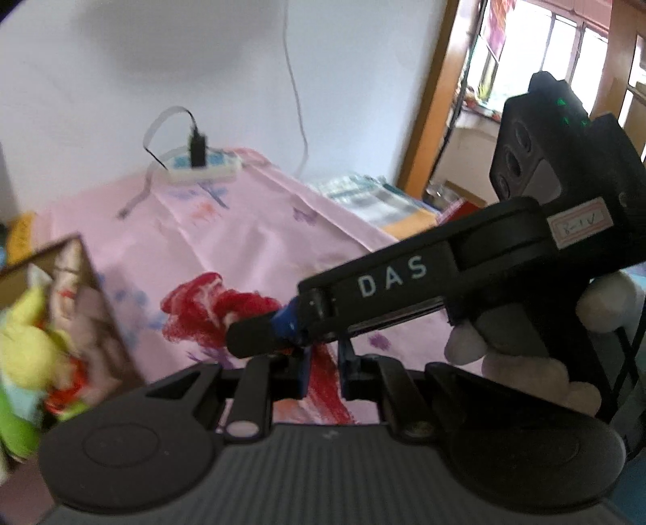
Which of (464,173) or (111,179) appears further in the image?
(464,173)

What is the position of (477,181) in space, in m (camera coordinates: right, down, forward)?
(1.270, -0.763, 2.339)

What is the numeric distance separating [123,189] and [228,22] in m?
0.449

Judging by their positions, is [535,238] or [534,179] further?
[534,179]

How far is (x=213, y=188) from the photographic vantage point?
22.48 inches

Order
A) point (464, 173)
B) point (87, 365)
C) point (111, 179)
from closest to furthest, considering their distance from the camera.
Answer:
point (87, 365), point (111, 179), point (464, 173)

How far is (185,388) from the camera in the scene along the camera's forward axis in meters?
0.079

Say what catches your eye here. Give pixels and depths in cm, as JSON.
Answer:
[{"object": "white power strip", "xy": [202, 170], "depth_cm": 57.0}]

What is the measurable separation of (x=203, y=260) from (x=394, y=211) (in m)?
0.584

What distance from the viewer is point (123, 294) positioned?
323 millimetres

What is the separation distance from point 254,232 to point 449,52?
137.1cm

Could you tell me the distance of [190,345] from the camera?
295 millimetres

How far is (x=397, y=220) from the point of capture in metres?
0.803

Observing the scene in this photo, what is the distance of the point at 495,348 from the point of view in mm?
112

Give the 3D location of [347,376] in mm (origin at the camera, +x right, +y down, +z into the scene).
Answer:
(5, 36, 97)

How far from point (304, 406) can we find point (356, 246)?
291 mm

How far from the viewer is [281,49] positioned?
64.0cm

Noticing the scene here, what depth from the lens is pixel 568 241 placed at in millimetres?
70
